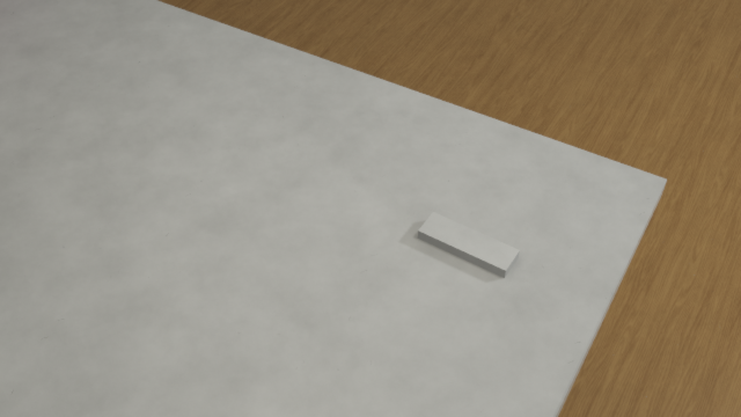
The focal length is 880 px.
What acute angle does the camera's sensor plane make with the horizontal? 44 deg
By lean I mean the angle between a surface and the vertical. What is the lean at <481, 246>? 90 deg
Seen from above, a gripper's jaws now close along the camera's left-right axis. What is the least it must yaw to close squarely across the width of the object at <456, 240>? 58 deg
